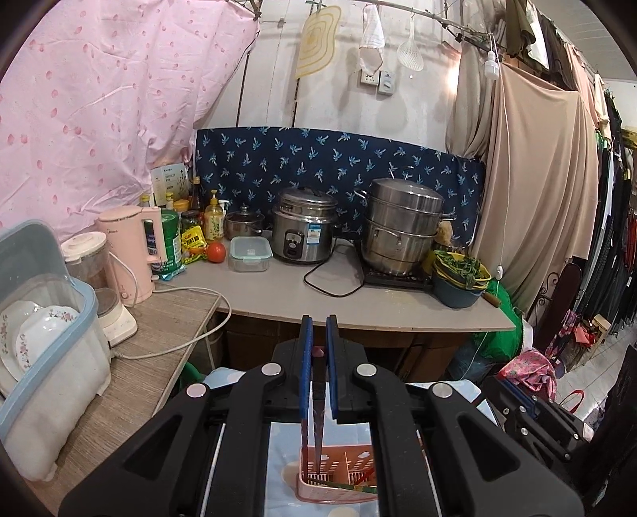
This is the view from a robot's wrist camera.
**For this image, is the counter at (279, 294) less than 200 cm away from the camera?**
yes

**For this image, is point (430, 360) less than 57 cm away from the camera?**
no

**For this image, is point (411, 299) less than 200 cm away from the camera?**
yes

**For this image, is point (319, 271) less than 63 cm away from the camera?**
no

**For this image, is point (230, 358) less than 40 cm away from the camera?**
no

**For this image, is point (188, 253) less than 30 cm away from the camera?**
no

